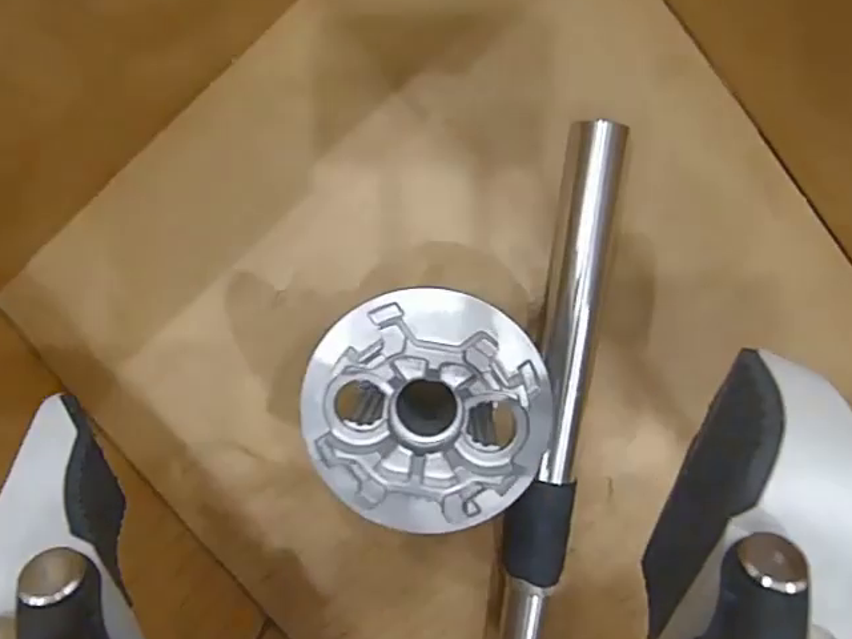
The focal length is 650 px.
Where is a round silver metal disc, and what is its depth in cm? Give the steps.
Pixel: (424, 388)
Opposite edges: (301, 410), (553, 410)
Apparent span = 553 − 301 = 252 px
Physical span ≈ 6.3 cm
Distance from the camera = focal length × physical span / apparent span = 650 × 6.3 / 252 = 16.2 cm
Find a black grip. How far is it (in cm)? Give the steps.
Pixel: (535, 523)
Opposite edges: (528, 583), (542, 482)
Apparent span = √((542 − 528)² + (583 − 482)²) = 102 px
Physical span ≈ 3.1 cm
Distance from the camera = focal length × physical span / apparent span = 650 × 3.1 / 102 = 19.8 cm
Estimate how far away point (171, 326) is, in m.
0.206
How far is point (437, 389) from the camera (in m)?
0.164
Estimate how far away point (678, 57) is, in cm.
18.0
